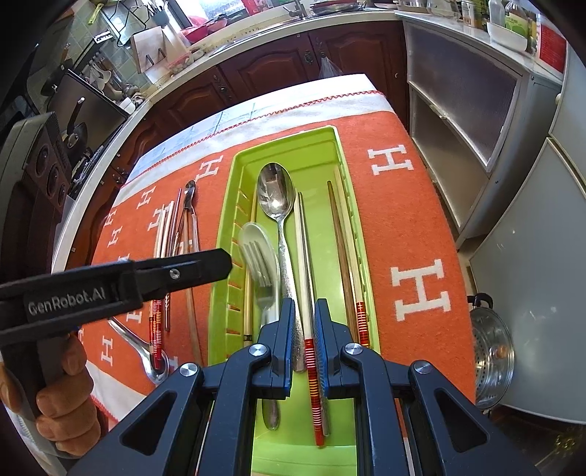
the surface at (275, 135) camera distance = 32.7 cm
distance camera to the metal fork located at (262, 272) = 20.0 cm
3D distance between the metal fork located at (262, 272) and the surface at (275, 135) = 24.0 cm
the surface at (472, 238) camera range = 78.1 cm
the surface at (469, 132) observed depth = 49.1 cm
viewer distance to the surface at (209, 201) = 30.1 cm
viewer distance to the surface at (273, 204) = 23.5 cm
